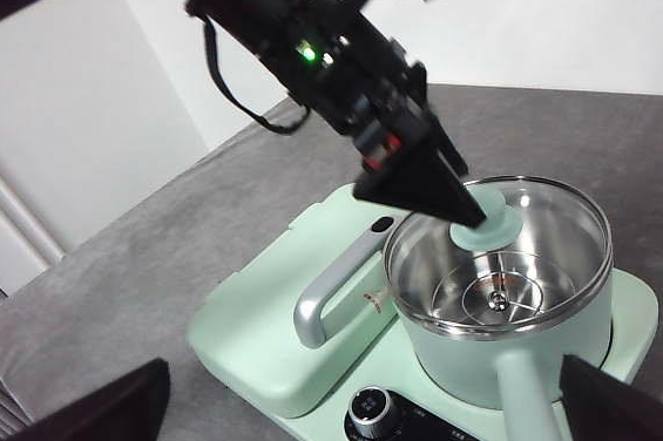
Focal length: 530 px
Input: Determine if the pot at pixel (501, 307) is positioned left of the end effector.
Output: No
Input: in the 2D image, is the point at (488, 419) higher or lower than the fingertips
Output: Lower
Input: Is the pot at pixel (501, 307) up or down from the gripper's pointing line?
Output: Down
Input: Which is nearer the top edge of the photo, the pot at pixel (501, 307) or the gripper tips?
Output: The pot at pixel (501, 307)
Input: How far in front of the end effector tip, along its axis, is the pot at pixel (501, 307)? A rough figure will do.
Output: ~23 centimetres
